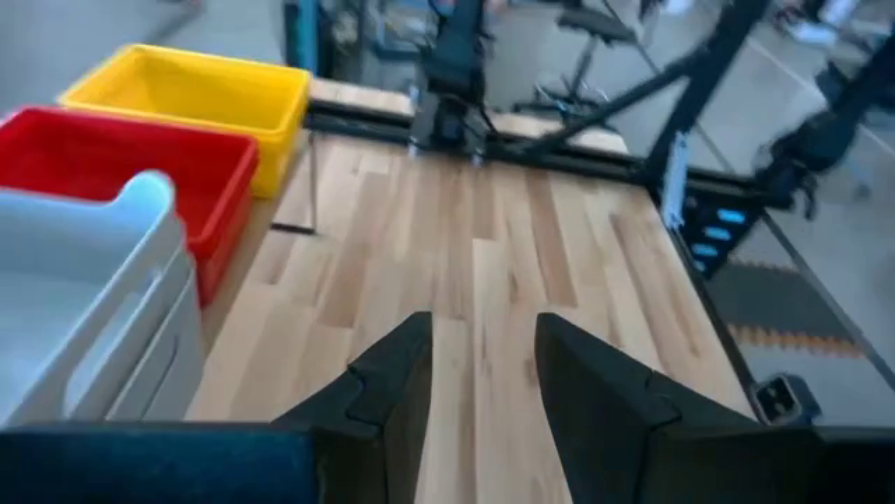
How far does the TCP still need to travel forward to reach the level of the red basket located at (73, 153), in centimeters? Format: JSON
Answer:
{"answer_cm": 23.7}
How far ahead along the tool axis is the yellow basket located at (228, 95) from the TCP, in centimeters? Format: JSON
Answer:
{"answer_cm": 36.7}
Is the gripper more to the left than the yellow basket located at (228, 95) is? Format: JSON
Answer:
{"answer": false}
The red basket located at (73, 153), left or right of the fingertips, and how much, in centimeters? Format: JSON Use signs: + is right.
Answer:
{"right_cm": -28.9}
